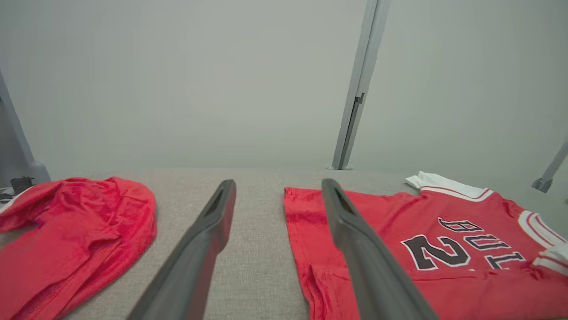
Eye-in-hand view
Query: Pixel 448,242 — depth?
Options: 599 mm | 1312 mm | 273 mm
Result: 273 mm
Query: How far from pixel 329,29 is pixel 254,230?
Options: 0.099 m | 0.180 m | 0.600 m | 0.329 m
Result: 0.600 m
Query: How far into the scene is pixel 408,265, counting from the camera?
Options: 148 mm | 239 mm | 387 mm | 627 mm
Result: 239 mm
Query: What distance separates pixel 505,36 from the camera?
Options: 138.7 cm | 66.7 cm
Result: 66.7 cm
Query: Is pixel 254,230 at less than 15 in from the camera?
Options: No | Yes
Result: Yes
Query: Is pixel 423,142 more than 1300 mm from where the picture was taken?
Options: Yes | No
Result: No
